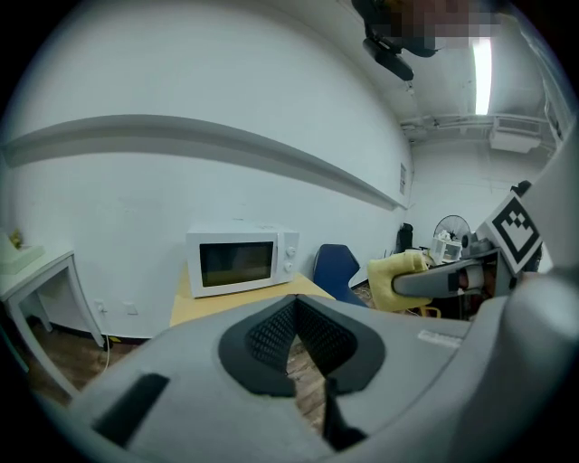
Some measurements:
**Which of the two, pixel 399,245 or pixel 324,159, is further from the camera?**
pixel 399,245

**Which of the two, pixel 340,182 or pixel 375,212, is further from the camera?**
pixel 375,212

**Which of the two, pixel 214,272 or pixel 392,123, is further from the camera?**
pixel 392,123

**How far is pixel 399,245 located from pixel 324,159? Round it.**
3.4 metres

**please estimate depth for pixel 174,208
Round it.**
0.6 metres

